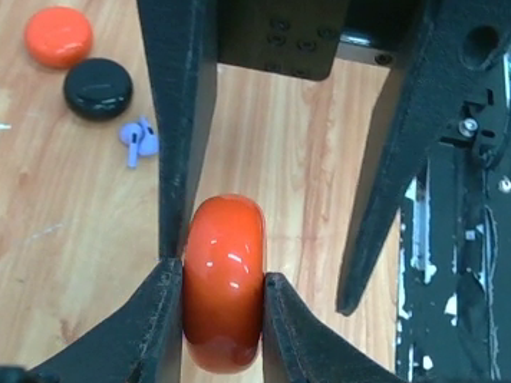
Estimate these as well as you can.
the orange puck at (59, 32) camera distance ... 404 millimetres
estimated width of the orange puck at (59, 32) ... 48 millimetres
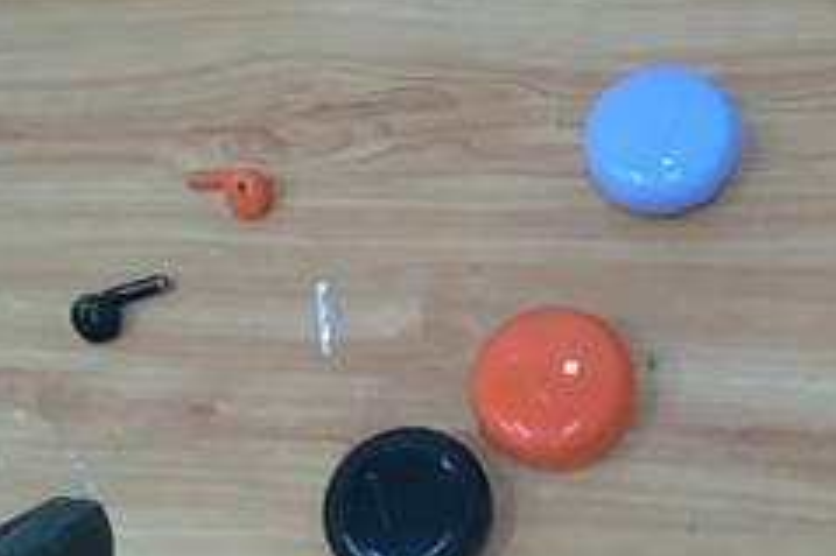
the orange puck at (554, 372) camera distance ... 398 millimetres
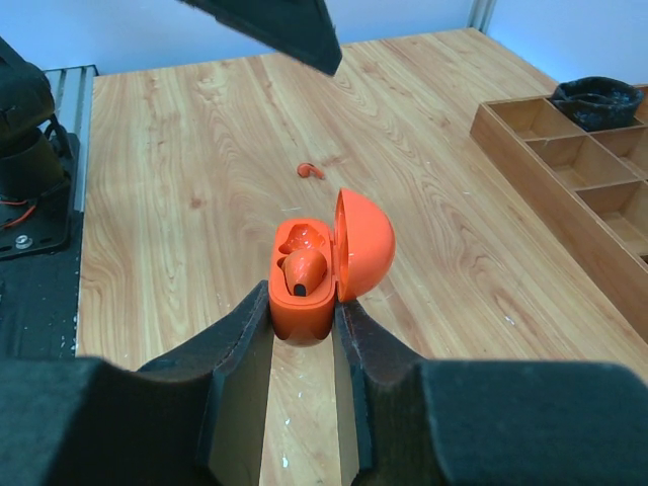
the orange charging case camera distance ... 112 millimetres
